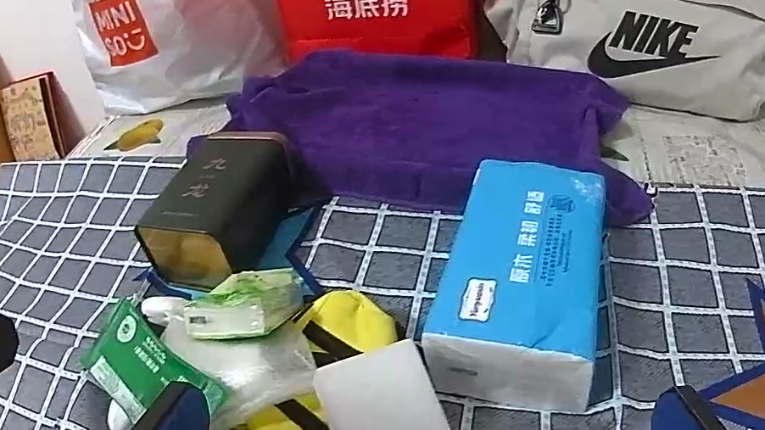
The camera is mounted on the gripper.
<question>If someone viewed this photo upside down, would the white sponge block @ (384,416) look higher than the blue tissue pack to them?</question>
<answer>yes</answer>
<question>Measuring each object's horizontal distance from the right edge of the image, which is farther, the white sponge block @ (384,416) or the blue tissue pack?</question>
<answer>the white sponge block</answer>
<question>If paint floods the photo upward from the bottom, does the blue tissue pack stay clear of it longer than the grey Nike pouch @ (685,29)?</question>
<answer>no</answer>
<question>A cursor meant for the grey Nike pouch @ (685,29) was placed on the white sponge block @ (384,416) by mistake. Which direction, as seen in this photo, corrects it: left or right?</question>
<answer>right</answer>
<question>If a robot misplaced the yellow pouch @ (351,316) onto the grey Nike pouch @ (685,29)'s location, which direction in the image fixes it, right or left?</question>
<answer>left</answer>
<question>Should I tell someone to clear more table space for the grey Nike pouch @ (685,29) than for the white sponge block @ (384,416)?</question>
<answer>yes</answer>
